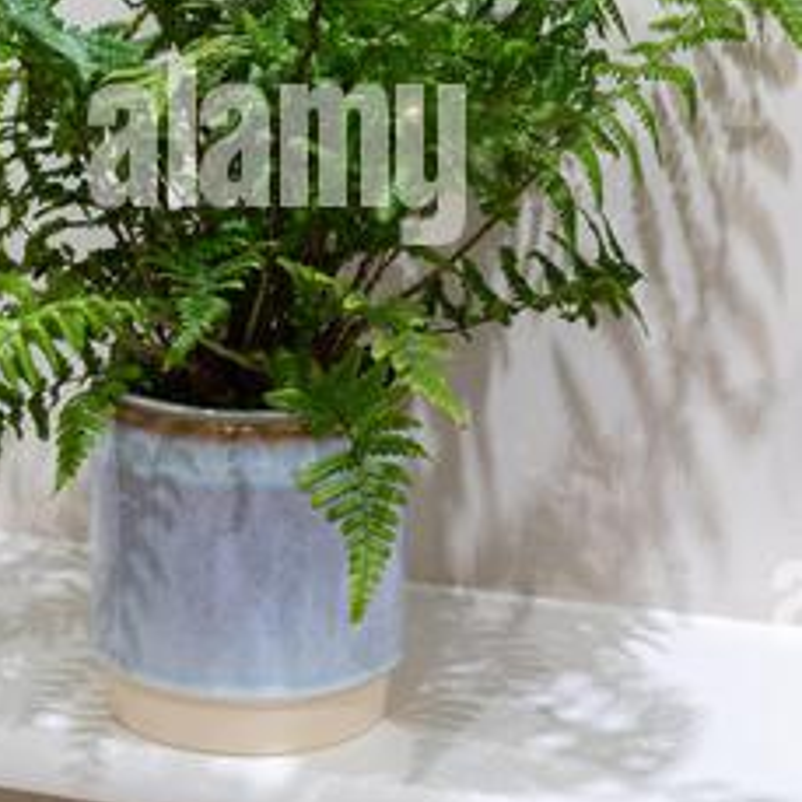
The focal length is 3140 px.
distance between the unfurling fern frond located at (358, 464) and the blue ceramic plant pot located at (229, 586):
12 centimeters
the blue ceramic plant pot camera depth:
138 centimeters
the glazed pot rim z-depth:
137 centimeters
